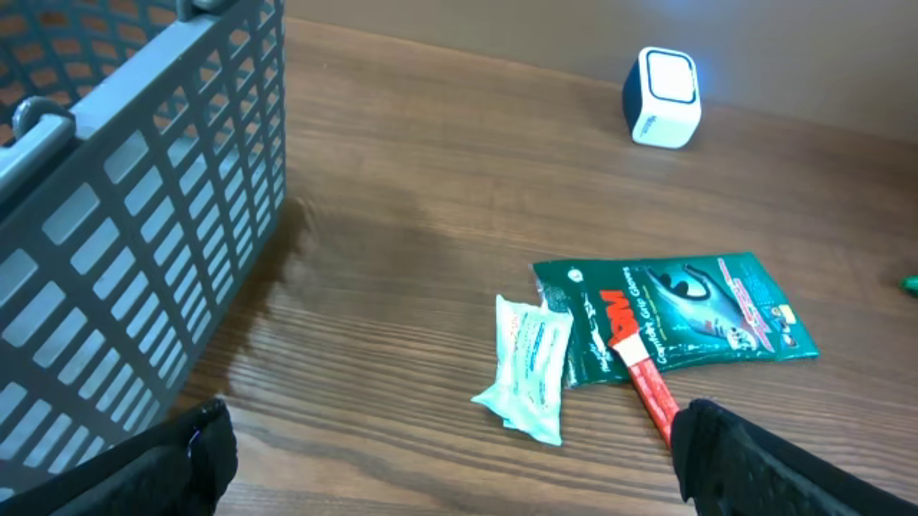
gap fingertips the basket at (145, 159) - 0.218 meters
